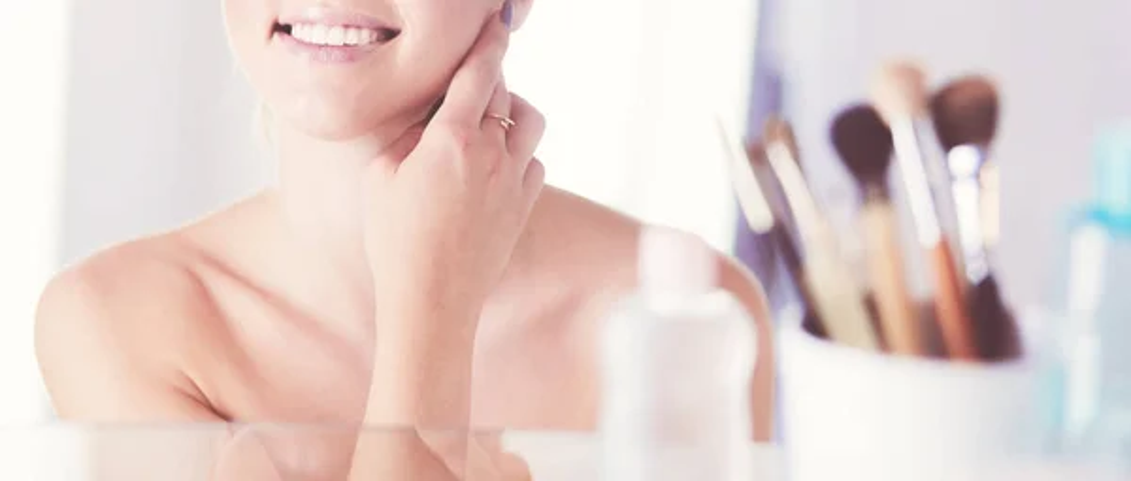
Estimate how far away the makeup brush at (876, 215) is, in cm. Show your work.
Opposite edges: (853, 105), (917, 354)
Real size parallel to the image plane ≈ 12.1 cm
Size in pixels = √((917 - 853)² + (354 - 105)²) = 257 px
Focal length ≈ 2300 px
Depth = focal length × real size / size in pixels = 2300 × 12.1 / 257 = 108.3 cm
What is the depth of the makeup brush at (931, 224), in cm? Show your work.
Opposite edges: (891, 59), (962, 359)
Real size parallel to the image plane ≈ 14.6 cm
Size in pixels = √((962 - 891)² + (359 - 59)²) = 308 px
Depth = focal length × real size / size in pixels = 2300 × 14.6 / 308 = 109.0 cm
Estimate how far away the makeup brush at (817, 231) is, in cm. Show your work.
Opposite edges: (769, 121), (860, 348)
Real size parallel to the image plane ≈ 11.5 cm
Size in pixels = √((860 - 769)² + (348 - 121)²) = 245 px
Depth = focal length × real size / size in pixels = 2300 × 11.5 / 245 = 108.0 cm
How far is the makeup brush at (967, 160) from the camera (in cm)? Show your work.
Opposite edges: (959, 78), (1013, 358)
Real size parallel to the image plane ≈ 13.5 cm
Size in pixels = √((1013 - 959)² + (358 - 78)²) = 285 px
Depth = focal length × real size / size in pixels = 2300 × 13.5 / 285 = 108.9 cm
